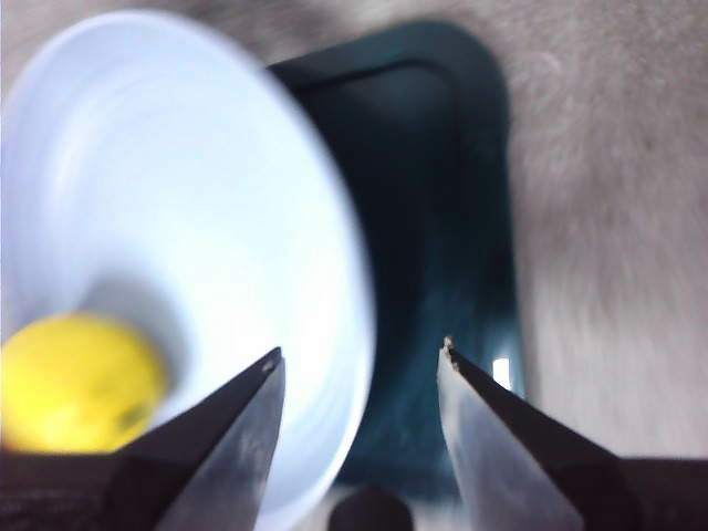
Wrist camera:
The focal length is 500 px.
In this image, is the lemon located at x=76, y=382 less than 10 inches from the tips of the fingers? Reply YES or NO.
YES
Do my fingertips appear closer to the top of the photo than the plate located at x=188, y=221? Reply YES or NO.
NO
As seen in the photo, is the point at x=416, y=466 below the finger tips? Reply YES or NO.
YES
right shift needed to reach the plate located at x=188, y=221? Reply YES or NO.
NO
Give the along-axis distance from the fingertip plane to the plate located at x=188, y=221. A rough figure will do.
4 inches
